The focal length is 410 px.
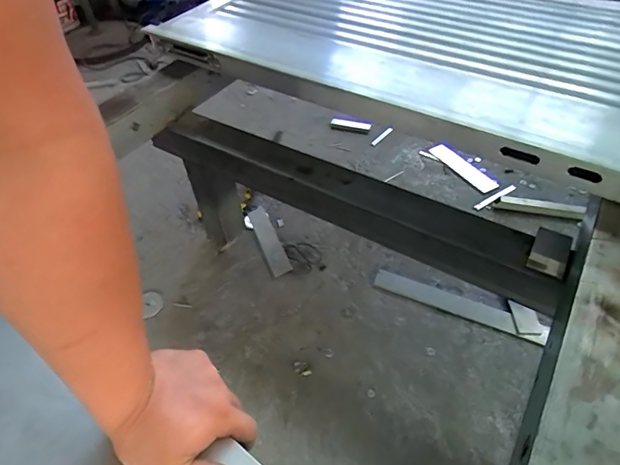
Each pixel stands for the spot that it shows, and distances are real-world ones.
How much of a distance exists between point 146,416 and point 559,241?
0.655 metres

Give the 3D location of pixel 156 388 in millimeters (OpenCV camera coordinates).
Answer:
(-127, 129, 341)

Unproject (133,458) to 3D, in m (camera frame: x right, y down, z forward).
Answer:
(-0.138, 0.177, 0.322)

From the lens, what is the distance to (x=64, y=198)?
21.8 centimetres

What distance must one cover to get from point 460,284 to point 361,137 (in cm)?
62.3

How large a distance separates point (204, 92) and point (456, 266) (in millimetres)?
675

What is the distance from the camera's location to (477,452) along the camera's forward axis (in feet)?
2.540

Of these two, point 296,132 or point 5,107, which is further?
point 296,132

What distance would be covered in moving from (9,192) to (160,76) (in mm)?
795

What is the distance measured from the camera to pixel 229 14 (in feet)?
3.355

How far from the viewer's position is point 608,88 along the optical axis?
746mm

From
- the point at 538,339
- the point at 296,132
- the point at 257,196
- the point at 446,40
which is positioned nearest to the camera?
the point at 446,40

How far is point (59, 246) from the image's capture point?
0.225 m

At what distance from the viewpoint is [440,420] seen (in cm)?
80.7

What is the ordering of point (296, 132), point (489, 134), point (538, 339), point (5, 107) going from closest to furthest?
point (5, 107) < point (489, 134) < point (538, 339) < point (296, 132)

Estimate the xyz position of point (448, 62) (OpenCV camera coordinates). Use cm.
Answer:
(27.8, -34.0, 82.6)

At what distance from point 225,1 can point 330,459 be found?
3.480 ft

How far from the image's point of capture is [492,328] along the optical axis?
948 millimetres

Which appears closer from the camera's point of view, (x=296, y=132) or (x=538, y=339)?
(x=538, y=339)

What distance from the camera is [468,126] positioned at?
67.6 centimetres

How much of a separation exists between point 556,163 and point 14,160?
2.221 feet

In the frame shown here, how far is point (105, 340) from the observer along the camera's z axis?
0.276 meters

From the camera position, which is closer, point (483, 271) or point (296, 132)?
point (483, 271)
